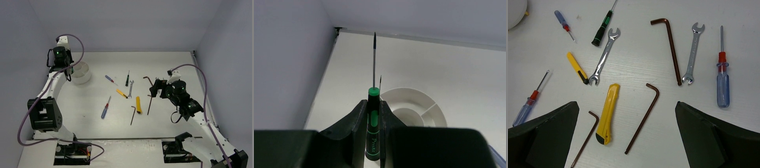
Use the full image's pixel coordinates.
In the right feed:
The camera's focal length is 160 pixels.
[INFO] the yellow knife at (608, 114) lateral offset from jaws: 3.7 cm left
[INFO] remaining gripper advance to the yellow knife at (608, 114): 8.9 cm
